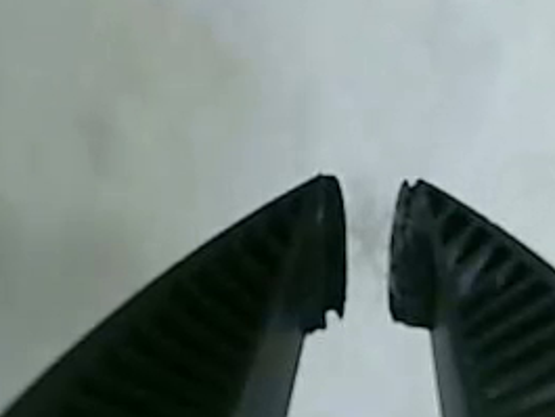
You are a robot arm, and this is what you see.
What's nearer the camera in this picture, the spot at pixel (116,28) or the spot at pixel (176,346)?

spot at pixel (176,346)

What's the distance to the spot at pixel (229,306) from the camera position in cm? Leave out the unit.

11.1

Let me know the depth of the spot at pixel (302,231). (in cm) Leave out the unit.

12.3

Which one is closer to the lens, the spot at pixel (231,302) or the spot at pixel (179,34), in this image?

spot at pixel (231,302)

